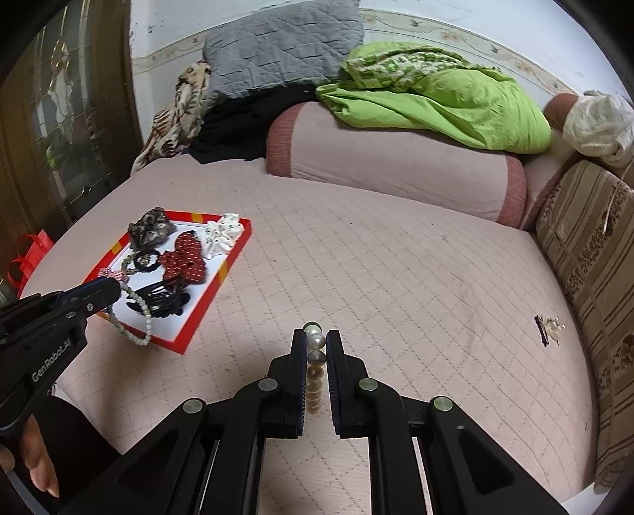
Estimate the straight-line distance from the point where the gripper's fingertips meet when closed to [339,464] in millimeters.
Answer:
168

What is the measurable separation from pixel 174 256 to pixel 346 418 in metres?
0.363

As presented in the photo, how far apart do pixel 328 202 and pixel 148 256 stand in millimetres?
397

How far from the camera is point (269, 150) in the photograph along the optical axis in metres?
0.656

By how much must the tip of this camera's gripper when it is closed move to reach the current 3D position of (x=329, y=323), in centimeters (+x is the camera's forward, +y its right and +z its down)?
(18.8, 2.1, 3.0)

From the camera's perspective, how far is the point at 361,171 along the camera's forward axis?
23.75 inches

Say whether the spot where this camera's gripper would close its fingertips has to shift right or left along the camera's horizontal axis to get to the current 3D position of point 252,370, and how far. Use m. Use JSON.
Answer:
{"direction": "left", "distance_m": 0.072}

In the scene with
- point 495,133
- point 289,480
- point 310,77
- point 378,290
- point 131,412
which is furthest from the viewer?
point 310,77

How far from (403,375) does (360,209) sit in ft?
1.204

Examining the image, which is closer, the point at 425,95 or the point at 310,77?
the point at 425,95

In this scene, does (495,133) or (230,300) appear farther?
(495,133)

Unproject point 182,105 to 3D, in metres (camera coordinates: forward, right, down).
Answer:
(0.625, -0.470, -0.601)

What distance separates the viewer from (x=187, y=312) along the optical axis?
304 mm

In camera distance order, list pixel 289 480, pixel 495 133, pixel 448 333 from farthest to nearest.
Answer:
pixel 495 133
pixel 448 333
pixel 289 480

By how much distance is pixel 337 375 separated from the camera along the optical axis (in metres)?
0.080

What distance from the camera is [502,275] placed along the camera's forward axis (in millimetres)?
381

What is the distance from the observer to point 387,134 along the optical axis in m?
0.542

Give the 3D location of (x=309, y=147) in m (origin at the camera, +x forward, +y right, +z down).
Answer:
(0.605, -0.010, -0.344)

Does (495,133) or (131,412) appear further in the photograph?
(495,133)

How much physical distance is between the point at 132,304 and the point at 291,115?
2.091 ft

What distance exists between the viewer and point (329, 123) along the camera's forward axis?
0.572 m

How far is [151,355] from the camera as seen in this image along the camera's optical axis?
0.831 ft

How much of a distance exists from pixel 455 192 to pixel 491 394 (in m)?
0.522

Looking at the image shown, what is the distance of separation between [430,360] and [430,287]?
0.132 m

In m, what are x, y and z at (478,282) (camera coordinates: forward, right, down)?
(0.370, 0.301, 0.017)

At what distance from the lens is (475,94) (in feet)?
1.279

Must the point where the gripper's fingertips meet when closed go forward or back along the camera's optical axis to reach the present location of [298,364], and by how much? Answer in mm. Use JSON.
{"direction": "back", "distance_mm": 43}
